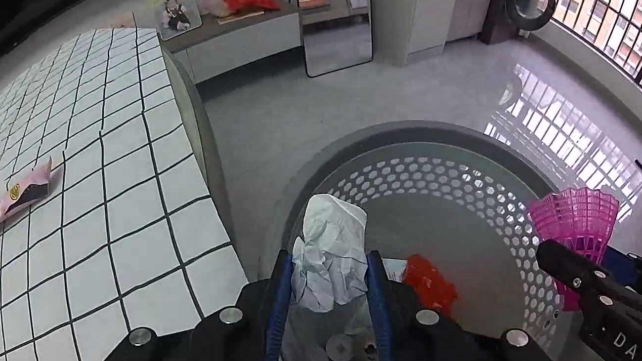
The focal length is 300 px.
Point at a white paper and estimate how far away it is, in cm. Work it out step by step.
Position in the image: (329, 261)
Edges: (292, 252), (365, 254)
Span in the image = √((365 − 292)² + (254 − 252)²) = 73 px
Actual span ≈ 2.9 cm
Distance = focal length × actual span / span in the image = 300 × 2.9 / 73 = 11.9 cm
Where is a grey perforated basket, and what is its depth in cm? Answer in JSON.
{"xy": [448, 194], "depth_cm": 31.1}
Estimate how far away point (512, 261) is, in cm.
27.1
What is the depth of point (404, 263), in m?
0.381
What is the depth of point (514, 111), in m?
1.416
